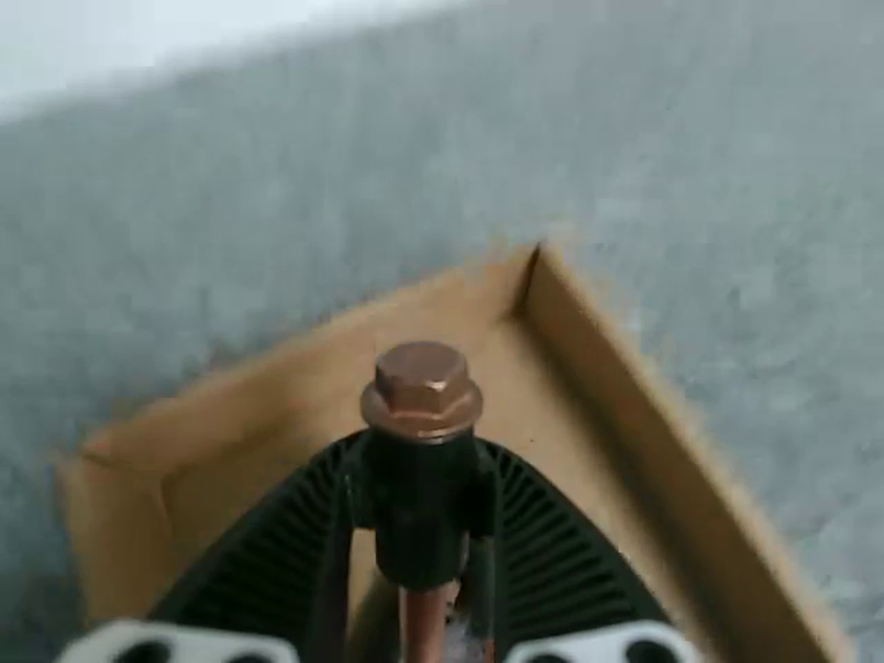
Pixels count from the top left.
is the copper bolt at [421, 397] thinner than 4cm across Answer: Yes
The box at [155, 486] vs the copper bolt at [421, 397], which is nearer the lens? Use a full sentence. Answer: Comparing the box at [155, 486] with the copper bolt at [421, 397], the nearer to the camera is the copper bolt.
